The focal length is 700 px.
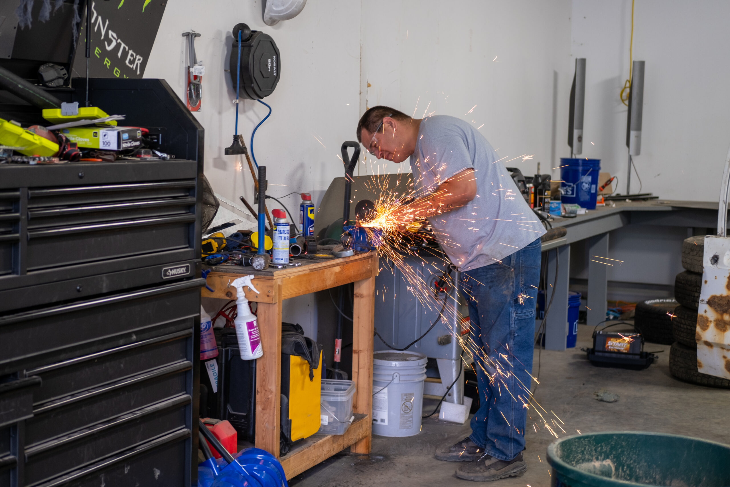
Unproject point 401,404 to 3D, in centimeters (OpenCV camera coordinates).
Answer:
(16, 71, 308)

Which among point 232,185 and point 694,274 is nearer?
point 232,185

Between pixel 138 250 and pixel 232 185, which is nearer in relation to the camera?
pixel 138 250

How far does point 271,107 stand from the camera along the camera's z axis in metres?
3.01

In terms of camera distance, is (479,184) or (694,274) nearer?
(479,184)

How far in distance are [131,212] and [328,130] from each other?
1.87 meters

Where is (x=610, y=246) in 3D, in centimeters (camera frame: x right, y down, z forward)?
(222, 2, 638)

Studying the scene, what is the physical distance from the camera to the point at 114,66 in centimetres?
219

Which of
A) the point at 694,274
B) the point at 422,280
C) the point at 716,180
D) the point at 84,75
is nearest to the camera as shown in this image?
the point at 84,75

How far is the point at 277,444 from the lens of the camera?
229 centimetres

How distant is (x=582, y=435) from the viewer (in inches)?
62.1

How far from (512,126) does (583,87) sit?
124 cm

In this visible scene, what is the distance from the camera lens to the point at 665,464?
1.56m

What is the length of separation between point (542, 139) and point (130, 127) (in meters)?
4.86

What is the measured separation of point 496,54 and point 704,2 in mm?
2210

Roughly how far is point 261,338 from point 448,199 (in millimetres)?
830

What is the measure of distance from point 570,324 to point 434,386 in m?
1.68

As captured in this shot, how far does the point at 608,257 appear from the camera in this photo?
6.11 m

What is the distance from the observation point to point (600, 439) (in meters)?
1.58

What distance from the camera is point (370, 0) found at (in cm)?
366

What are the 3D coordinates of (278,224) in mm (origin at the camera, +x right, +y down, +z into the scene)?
(-285, -62, 2314)

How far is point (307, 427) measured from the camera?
8.22ft

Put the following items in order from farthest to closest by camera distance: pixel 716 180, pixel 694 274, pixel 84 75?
pixel 716 180
pixel 694 274
pixel 84 75
